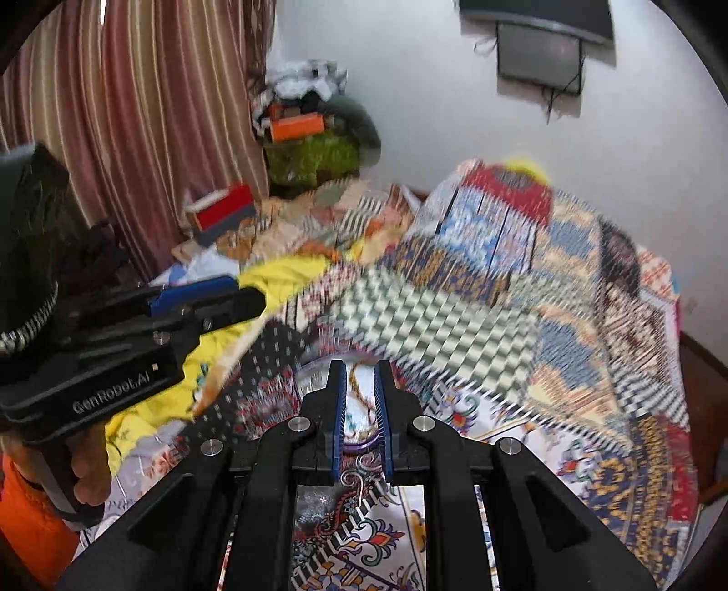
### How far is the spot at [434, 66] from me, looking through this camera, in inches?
Approximately 39.9 in.

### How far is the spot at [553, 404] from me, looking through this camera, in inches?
Approximately 9.0 in.

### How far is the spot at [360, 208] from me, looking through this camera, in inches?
Approximately 39.1 in.

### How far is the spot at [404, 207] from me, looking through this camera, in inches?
Approximately 37.8 in.

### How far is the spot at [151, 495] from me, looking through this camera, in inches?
Approximately 1.7 in.

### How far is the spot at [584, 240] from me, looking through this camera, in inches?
Approximately 19.2 in.

